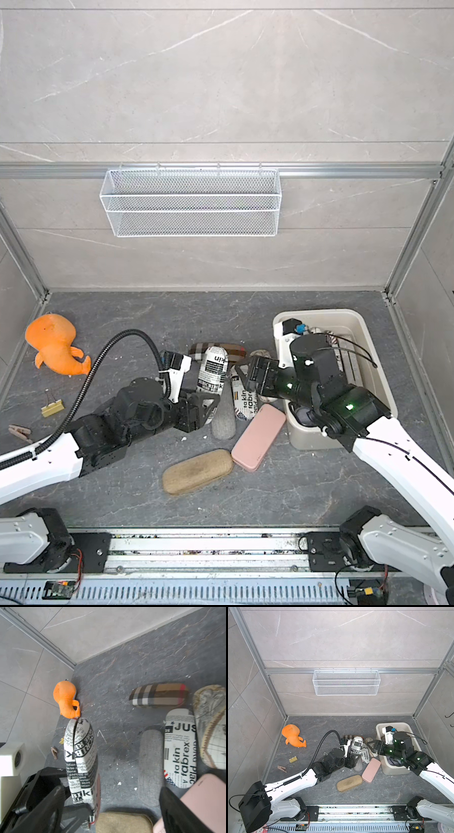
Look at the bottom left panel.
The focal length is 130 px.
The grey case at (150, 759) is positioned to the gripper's right.
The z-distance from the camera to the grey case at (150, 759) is 296 mm.
